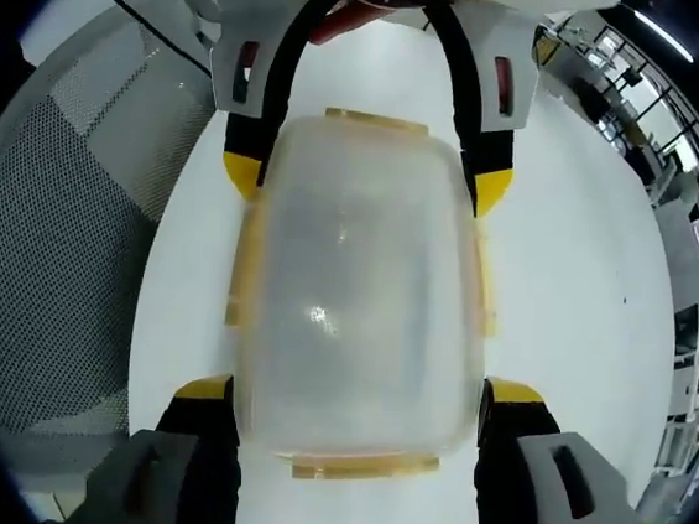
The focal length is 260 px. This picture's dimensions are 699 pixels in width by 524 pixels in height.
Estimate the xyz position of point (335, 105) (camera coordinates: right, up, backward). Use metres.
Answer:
(-0.014, 0.160, -0.235)

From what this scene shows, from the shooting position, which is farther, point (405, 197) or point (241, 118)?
point (405, 197)

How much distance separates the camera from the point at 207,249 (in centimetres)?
17.2

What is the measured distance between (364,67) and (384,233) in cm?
24.6

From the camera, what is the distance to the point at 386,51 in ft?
0.974

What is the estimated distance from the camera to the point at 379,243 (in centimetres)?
18.1

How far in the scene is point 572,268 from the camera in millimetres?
224

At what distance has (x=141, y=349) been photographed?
141 millimetres

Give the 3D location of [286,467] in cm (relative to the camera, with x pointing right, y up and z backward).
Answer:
(-4.3, -13.9, -13.4)

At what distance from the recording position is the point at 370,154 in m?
0.189

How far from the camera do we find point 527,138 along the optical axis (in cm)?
28.5

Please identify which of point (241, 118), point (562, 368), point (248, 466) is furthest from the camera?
point (562, 368)

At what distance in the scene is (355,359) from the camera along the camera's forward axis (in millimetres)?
161

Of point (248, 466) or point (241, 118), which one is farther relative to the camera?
point (248, 466)

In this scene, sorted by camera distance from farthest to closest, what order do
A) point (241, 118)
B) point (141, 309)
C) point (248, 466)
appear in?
point (141, 309), point (248, 466), point (241, 118)

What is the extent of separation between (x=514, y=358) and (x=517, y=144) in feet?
0.886

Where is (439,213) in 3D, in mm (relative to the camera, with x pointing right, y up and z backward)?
(68, 37, -189)

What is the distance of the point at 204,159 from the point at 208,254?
0.093 m

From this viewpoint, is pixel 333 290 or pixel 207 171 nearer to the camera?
pixel 333 290

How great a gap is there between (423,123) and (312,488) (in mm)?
343

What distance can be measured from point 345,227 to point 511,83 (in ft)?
0.448

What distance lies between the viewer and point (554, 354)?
0.188 m

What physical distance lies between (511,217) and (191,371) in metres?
0.308
